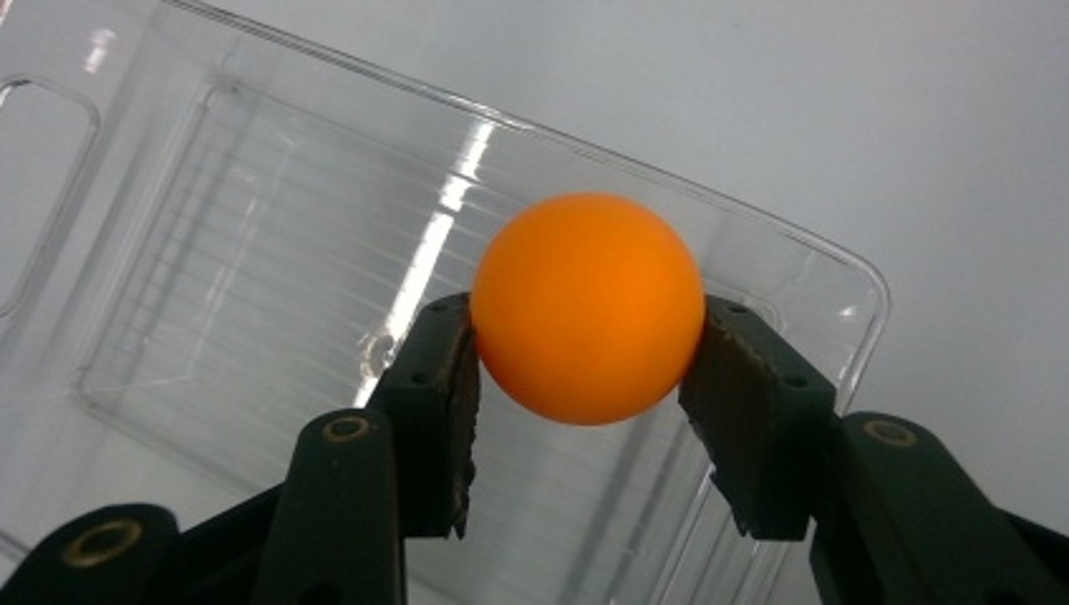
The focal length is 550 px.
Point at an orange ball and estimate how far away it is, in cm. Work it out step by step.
Pixel: (588, 293)
Opposite edges: (472, 308), (702, 308)
Size in pixels = 702 - 472 = 230 px
Physical size ≈ 3.5 cm
Distance from the camera = focal length × physical size / size in pixels = 550 × 3.5 / 230 = 8.4 cm
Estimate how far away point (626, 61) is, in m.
0.216
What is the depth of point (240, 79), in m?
0.238
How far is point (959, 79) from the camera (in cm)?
20.0
